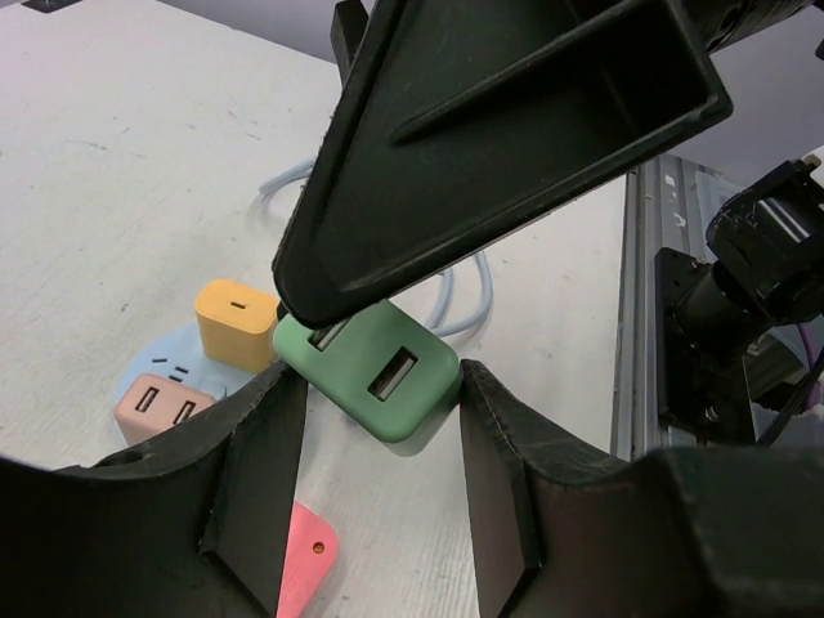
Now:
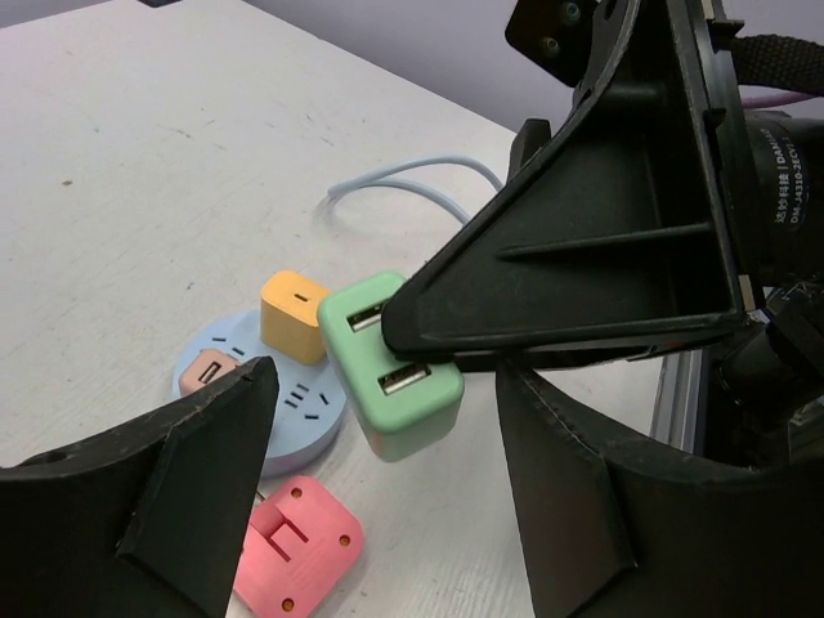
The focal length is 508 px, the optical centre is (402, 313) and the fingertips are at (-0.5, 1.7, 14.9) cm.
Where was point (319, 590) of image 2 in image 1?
[298, 602]
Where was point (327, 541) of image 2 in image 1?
[300, 551]
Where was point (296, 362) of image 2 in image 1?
[245, 372]
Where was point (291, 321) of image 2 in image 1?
[232, 331]
